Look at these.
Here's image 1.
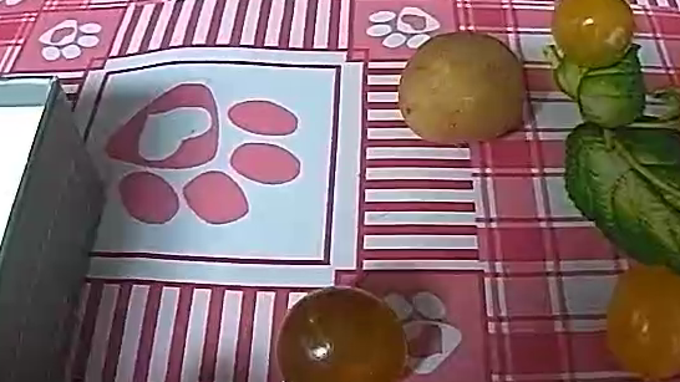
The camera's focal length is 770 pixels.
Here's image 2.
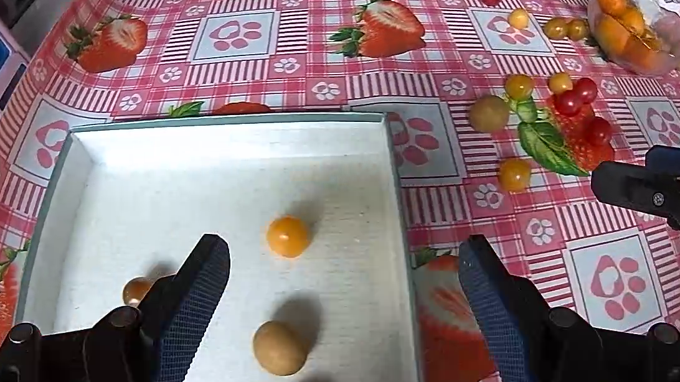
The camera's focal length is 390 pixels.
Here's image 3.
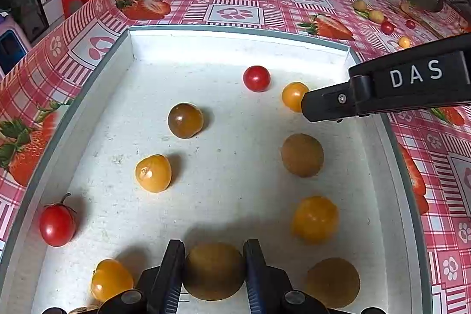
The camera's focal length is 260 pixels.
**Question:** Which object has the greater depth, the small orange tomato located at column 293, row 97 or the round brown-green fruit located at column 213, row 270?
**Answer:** small orange tomato

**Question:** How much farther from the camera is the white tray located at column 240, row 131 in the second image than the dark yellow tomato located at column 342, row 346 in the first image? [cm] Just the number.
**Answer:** 9.3

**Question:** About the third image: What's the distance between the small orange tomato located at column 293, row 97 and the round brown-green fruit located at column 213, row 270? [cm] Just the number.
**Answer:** 13.6

